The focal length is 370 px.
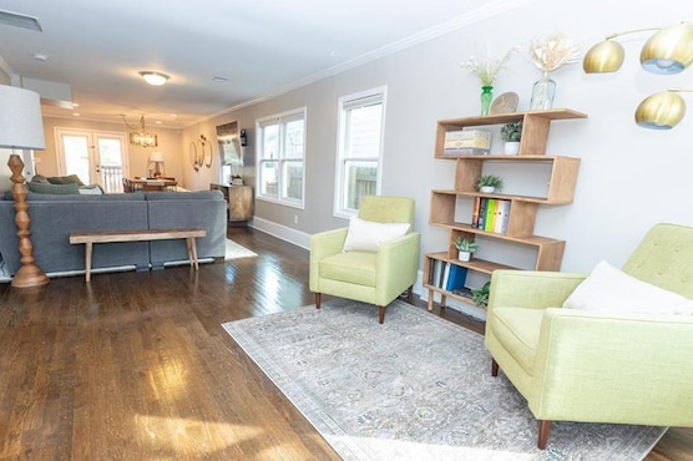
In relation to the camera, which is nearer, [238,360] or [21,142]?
[238,360]

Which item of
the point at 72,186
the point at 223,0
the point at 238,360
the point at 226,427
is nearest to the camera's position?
the point at 226,427

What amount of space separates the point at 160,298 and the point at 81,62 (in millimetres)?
3425

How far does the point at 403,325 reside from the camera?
272 centimetres

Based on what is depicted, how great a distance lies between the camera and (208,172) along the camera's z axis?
29.9 ft

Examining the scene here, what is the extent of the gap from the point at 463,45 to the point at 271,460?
10.2ft

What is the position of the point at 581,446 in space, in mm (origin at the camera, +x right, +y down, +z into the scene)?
(1004, 924, 1529)

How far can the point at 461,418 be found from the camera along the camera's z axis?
169 centimetres

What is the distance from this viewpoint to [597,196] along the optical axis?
89.5 inches

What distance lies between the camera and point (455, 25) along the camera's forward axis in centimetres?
298

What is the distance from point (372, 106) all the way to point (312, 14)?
1.31m

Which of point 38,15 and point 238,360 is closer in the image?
point 238,360

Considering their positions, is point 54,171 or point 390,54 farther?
point 54,171

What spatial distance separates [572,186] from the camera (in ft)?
7.75

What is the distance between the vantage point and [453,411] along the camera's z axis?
1734 mm

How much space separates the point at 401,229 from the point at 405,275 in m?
0.39

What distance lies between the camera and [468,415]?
1.71 m

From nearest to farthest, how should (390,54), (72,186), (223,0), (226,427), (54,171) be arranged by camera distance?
(226,427) < (223,0) < (390,54) < (72,186) < (54,171)

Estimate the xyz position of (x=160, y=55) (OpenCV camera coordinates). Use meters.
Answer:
(-2.06, -1.94, 4.16)

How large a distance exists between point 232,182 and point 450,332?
6006mm

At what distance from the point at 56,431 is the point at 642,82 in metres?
3.35

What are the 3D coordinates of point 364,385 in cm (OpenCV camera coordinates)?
(10, 83, 194)

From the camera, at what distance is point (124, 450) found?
1.44m
